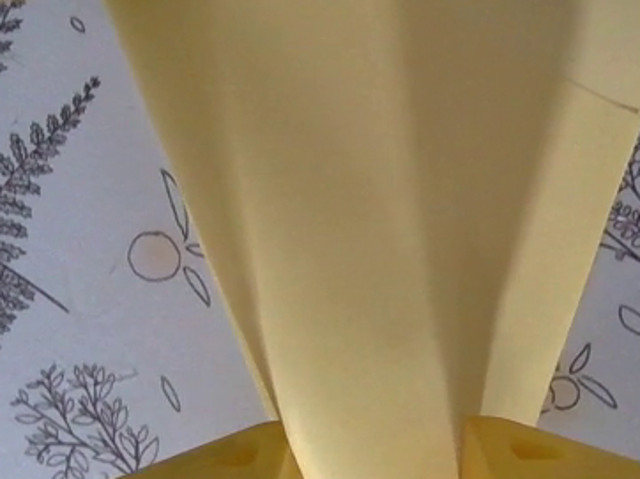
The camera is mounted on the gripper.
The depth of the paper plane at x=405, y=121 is 10cm.
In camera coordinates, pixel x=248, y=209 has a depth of 11cm.
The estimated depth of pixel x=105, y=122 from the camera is 11cm.
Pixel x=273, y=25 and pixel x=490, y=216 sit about 4cm from each other.
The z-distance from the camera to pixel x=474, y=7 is 10cm.
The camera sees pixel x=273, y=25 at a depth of 11cm.
